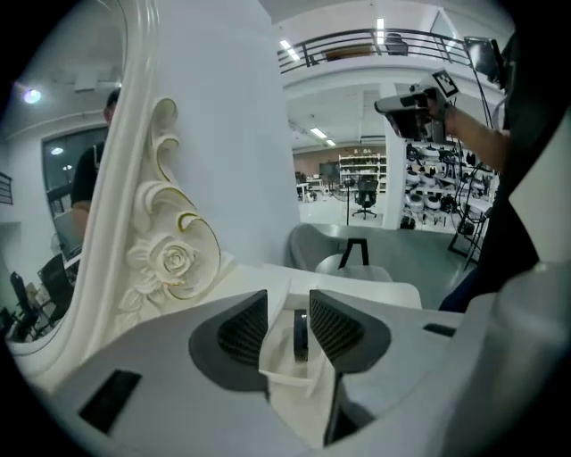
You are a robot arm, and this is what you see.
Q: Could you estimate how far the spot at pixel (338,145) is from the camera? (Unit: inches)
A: 157.3
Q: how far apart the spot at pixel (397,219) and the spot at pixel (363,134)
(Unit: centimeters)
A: 327.0
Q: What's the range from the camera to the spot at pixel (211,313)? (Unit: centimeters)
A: 6.5
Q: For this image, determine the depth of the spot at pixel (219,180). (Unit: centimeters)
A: 27.2
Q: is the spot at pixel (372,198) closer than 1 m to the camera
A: no
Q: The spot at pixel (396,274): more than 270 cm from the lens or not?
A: no
